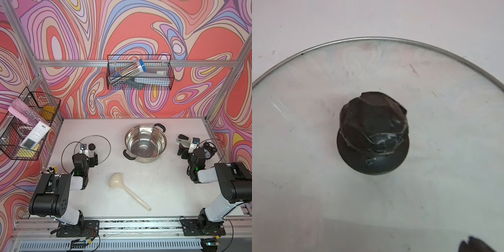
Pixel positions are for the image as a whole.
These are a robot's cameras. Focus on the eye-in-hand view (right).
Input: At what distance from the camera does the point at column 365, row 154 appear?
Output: 5.9 in.
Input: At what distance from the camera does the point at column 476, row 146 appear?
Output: 8.0 in.
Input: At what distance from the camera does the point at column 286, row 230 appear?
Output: 6.3 in.
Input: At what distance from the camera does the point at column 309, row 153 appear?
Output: 7.5 in.
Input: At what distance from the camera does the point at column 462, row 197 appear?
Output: 7.2 in.
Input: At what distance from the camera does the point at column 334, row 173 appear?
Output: 7.2 in.
